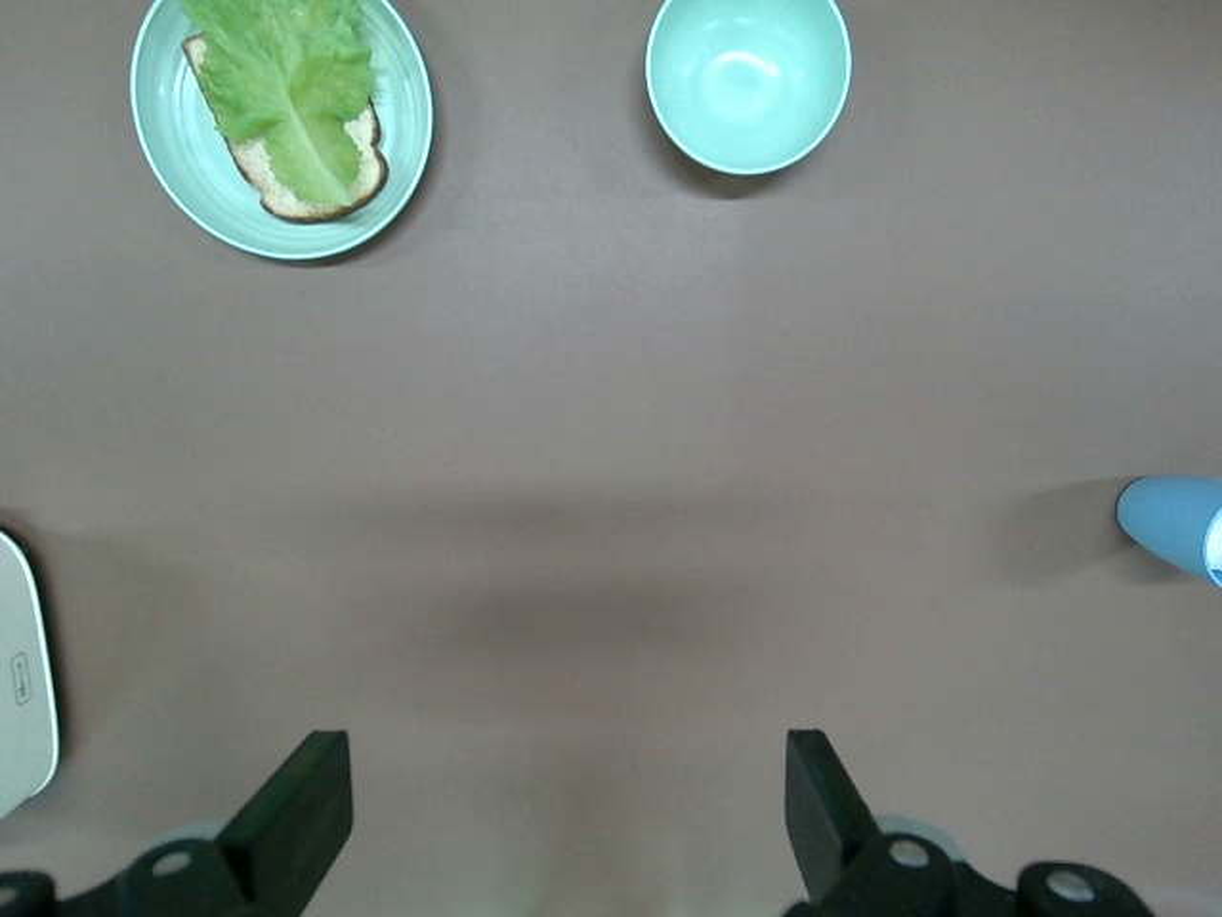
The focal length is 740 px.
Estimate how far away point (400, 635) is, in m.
0.596
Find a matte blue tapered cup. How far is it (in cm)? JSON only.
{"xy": [1169, 514], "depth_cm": 54.7}
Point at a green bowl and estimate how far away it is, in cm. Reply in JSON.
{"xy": [745, 75], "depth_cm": 52.5}
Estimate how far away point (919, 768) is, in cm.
64.1
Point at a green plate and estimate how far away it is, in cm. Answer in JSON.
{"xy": [197, 172], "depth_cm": 51.9}
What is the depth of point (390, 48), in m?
0.512
